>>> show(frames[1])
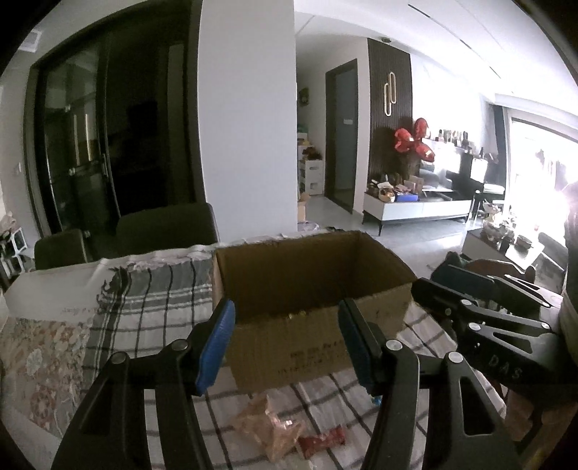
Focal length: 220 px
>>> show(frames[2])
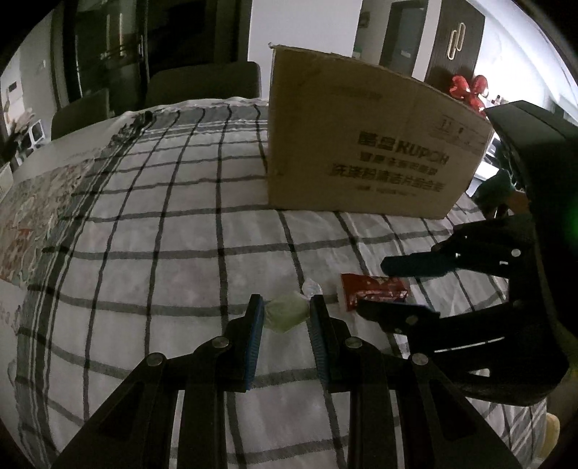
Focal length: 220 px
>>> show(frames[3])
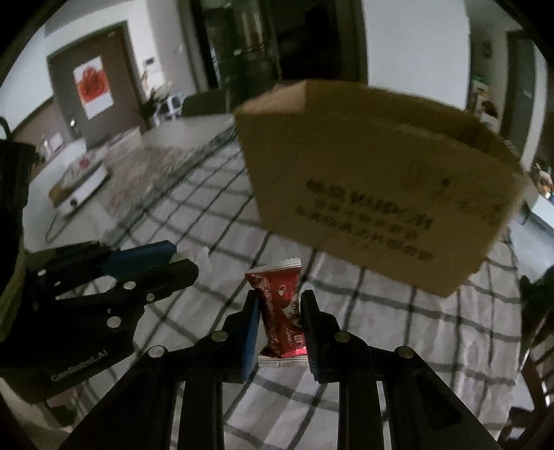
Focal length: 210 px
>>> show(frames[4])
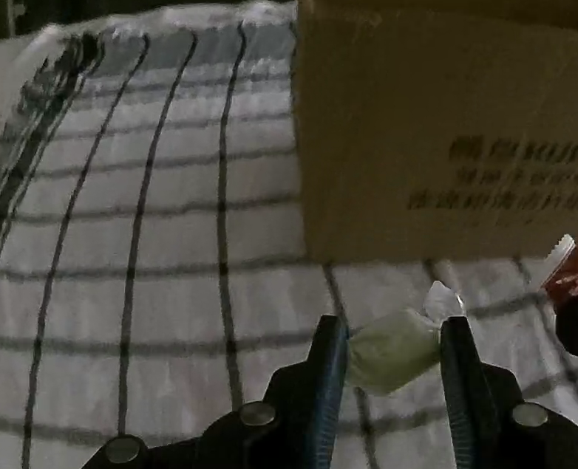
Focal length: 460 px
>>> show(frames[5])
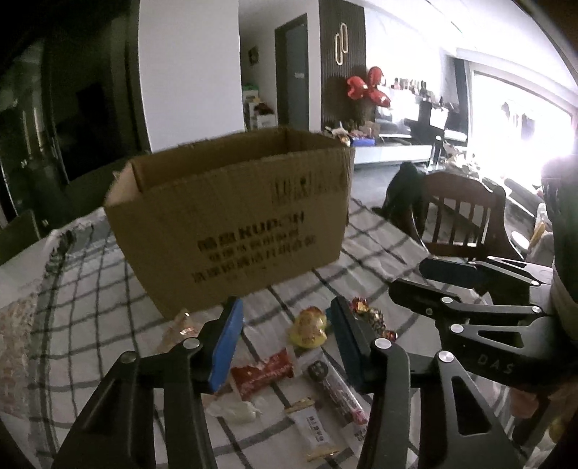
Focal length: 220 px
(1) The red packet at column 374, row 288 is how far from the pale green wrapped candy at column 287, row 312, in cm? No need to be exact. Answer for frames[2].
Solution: 7
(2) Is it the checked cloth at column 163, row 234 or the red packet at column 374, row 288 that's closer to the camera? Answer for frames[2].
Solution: red packet
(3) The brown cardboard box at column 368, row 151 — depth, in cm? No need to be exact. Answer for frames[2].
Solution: 16
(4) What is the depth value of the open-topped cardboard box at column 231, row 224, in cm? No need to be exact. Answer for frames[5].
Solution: 18
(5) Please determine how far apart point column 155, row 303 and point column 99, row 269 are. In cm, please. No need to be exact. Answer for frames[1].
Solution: 32
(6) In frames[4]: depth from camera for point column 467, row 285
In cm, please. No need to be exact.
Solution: 24
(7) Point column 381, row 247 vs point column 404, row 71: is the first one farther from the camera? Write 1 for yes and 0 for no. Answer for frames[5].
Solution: 0
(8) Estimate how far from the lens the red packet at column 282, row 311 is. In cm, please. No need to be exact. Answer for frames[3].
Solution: 11
